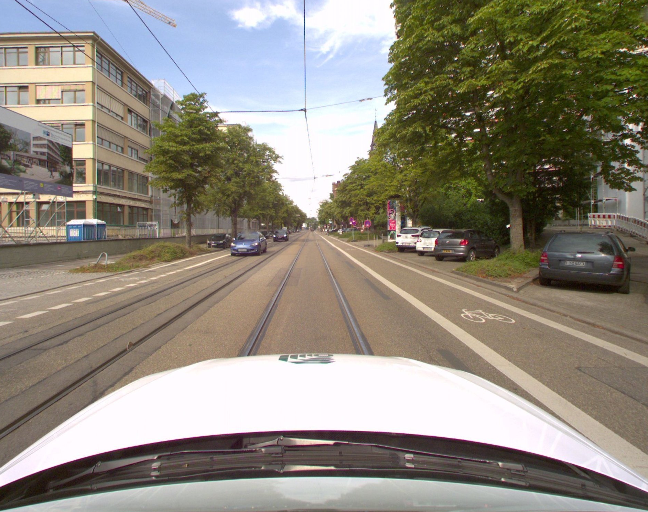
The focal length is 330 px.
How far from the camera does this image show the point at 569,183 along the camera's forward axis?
17.2 metres

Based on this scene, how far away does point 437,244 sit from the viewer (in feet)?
51.3

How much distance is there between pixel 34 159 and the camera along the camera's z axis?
585 inches

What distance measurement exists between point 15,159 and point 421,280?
17847 mm

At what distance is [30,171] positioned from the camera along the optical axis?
14661mm

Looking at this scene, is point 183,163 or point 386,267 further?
point 183,163

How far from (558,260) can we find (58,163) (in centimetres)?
2178

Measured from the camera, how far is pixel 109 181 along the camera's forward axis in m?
34.4

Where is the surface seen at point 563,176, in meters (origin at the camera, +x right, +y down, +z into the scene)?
(11.76, -3.91, 17.07)

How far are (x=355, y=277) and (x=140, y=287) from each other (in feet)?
20.7

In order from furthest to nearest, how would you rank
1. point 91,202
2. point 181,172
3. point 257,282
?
point 91,202 → point 181,172 → point 257,282

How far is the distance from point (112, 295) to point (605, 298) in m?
11.2

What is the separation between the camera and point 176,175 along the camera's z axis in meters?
19.7

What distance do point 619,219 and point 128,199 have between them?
45.3m

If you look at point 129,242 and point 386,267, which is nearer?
point 386,267

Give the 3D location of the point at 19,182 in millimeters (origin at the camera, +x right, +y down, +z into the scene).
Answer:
(-13916, -3307, 14064)

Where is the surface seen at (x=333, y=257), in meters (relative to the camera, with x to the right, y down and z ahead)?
(0.47, 0.04, 18.38)

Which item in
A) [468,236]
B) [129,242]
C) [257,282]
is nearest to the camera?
[257,282]

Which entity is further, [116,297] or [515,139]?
[515,139]

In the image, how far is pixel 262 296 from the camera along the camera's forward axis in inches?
301

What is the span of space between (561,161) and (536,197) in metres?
3.58

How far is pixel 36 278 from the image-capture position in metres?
11.4

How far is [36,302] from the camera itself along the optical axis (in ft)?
23.8
